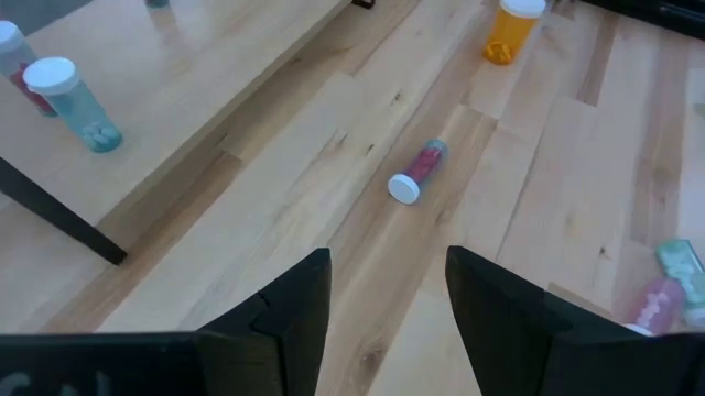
Were this image turned on its side clockwise, would the pink bottle located at (659,306) be shown above or below the pink-red vial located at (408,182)? below
A bar sliding in from the left side of the image would reach which one last, the pink-red vial or the orange bottle located at (518,21)? the orange bottle
Sorting by position in the frame with the highest in the image listed first, which of the pink-red vial or the pink bottle located at (659,306) comes first? the pink-red vial
Coming at the orange bottle located at (518,21) from the side nearest the gripper: is that from the right or left in the image? left
A horizontal line sweeps up the photo from the bottom edge. Which of the pink bottle located at (659,306) or the orange bottle located at (518,21) does it touch first? the pink bottle
A vertical line starts at the photo's centre and slides sideways. To cross the pink bottle located at (659,306) before reaching a side edge, which way should it slide, right or left? right
